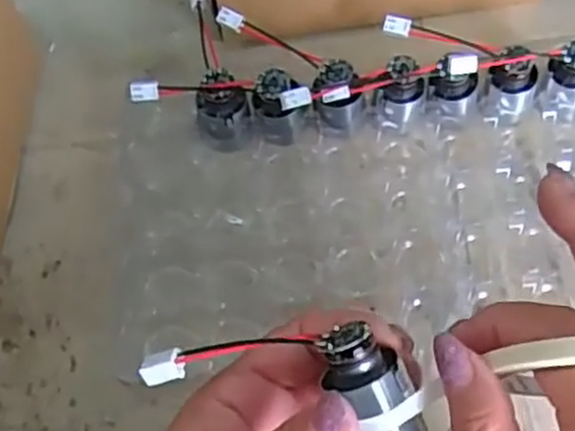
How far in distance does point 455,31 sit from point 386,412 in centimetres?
29.7

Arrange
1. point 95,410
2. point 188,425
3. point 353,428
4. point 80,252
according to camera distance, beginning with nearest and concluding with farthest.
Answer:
point 353,428 < point 188,425 < point 95,410 < point 80,252

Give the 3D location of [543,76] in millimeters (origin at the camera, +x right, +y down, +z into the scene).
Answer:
(143, -78, 400)

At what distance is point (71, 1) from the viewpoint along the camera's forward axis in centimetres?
48.0

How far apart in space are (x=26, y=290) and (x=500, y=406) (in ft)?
0.89

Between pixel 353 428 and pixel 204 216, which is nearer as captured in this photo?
pixel 353 428

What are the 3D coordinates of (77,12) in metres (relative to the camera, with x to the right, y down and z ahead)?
(-0.132, -0.128, 0.478)

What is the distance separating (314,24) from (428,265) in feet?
0.54

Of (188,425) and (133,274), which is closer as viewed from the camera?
(188,425)

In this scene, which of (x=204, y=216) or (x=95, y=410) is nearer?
(x=95, y=410)

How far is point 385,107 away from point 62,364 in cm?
21.9

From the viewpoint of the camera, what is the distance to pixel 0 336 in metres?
0.39

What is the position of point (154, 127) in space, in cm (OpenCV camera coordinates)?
(-7.4, -4.9, 41.9)

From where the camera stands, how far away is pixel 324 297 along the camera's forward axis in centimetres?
37.2

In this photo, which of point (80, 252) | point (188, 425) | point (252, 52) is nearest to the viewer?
point (188, 425)

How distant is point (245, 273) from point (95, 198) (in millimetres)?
97

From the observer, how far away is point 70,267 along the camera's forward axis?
0.40 meters

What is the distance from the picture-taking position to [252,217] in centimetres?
40.2

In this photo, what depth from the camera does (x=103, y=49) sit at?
46.8 centimetres

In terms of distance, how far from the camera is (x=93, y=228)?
0.41 metres

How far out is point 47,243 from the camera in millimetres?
408

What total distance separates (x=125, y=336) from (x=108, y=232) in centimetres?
6.2

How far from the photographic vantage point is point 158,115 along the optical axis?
16.54 inches
